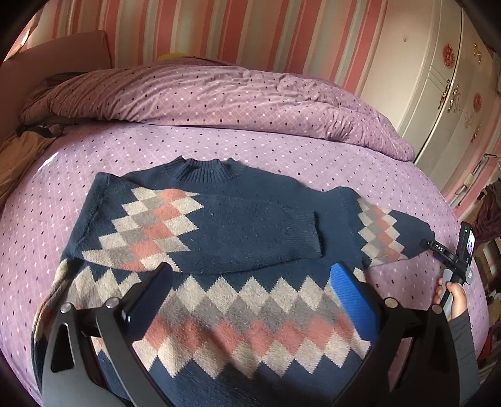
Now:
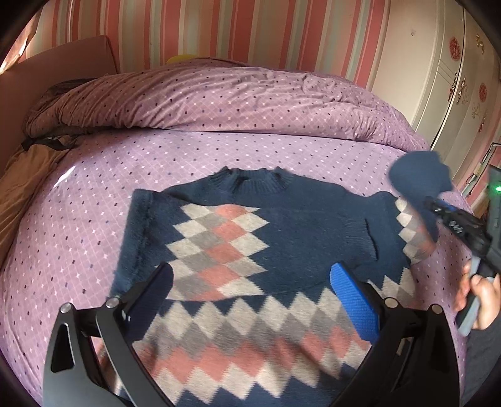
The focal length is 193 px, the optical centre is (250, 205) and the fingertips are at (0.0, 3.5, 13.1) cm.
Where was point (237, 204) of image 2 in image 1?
[179, 189]
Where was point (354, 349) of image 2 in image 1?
[277, 349]
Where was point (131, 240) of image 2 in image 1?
[85, 214]
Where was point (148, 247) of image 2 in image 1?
[96, 220]
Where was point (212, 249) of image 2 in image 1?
[147, 227]
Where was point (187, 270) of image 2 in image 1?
[121, 242]
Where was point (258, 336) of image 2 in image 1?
[171, 312]
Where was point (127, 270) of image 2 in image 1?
[77, 237]
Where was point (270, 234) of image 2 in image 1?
[203, 217]
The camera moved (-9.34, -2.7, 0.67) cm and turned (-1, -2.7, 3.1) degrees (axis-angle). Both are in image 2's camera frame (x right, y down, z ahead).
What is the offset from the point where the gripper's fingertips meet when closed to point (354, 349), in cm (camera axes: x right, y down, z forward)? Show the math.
Same point in image 1: (277, 349)
Lens distortion: too large to triangulate
Estimated depth ≈ 18.4 cm
Right of the camera ≈ 14.6 cm
Down from the camera ≈ 20.2 cm
From the fingertips = (right, down, depth) − fingertips = (14.6, 20.2, 18.4) − (0.0, 3.5, 13.1) = (14.6, 16.7, 5.3) cm
Is that point where the fingertips would close? no
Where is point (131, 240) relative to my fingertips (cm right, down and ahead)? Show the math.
Same point in image 1: (85, 214)
Lens distortion: too large to triangulate
Estimated depth ≈ 25.0 cm
Right of the camera ≈ -18.1 cm
Down from the camera ≈ 5.3 cm
From the fingertips = (right, down, depth) − fingertips = (-18.1, 5.3, 25.0) − (0.0, 3.5, 13.1) = (-18.1, 1.8, 11.9) cm
Is that point where the fingertips would close? no
